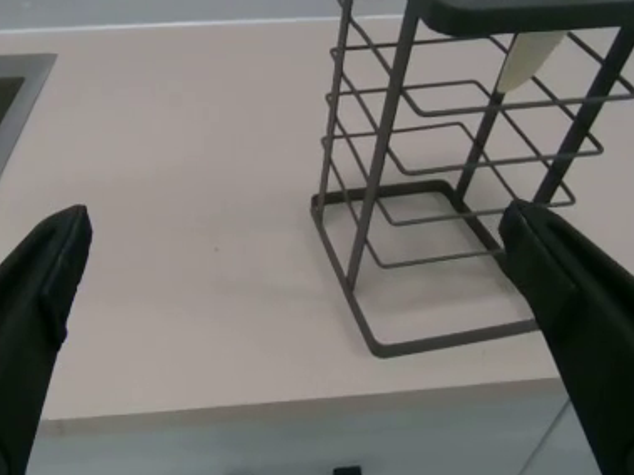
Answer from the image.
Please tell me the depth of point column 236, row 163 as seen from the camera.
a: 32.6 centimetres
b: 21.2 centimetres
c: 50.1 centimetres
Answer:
c: 50.1 centimetres
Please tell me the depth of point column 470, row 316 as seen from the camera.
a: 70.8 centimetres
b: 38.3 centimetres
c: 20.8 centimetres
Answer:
b: 38.3 centimetres
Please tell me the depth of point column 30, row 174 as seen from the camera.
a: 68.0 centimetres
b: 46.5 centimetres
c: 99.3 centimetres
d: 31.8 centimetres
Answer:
b: 46.5 centimetres
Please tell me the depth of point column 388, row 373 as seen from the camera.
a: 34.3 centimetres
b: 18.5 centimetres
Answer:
a: 34.3 centimetres
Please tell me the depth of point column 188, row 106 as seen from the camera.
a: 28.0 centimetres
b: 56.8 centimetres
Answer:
b: 56.8 centimetres
